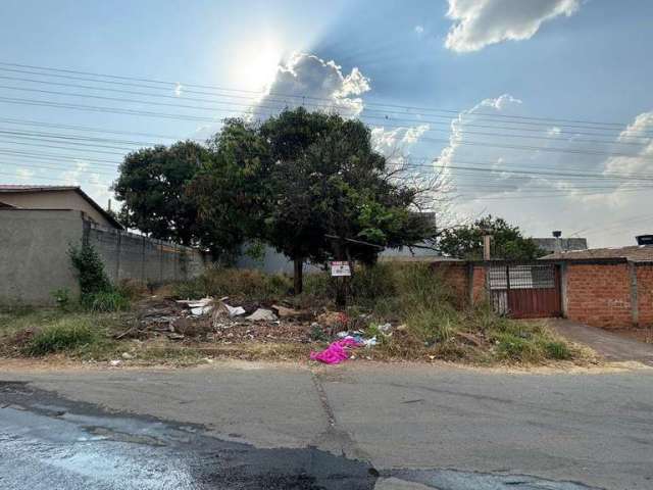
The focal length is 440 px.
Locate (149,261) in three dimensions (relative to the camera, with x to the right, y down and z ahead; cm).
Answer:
(-752, 71, 1870)

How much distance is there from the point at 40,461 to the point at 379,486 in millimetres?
2806

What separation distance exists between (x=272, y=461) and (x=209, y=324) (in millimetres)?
6495

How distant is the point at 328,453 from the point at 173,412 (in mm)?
2045

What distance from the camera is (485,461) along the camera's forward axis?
3871 millimetres

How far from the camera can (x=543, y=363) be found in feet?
26.5

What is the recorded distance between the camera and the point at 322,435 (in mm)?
4395

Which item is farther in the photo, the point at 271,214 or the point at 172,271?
the point at 172,271

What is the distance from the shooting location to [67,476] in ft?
11.3

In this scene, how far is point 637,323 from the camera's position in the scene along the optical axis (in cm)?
1255

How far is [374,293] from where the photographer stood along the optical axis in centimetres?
1402

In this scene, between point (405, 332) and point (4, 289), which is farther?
point (4, 289)

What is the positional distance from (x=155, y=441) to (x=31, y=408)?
203 centimetres

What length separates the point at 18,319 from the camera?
420 inches

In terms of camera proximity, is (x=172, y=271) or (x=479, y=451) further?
(x=172, y=271)

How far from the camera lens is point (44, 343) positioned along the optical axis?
789 centimetres

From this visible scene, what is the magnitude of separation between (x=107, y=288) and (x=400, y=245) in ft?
29.1

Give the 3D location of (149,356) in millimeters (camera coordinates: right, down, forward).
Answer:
(-3116, 1966, 7754)

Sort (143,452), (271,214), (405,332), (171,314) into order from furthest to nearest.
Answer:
(271,214) → (171,314) → (405,332) → (143,452)

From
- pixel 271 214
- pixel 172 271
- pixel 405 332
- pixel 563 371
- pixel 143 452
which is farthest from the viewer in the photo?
pixel 172 271

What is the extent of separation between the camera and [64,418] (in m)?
4.79

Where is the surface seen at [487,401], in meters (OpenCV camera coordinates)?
(2.07, 2.02, 5.69)

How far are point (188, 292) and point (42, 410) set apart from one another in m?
11.0
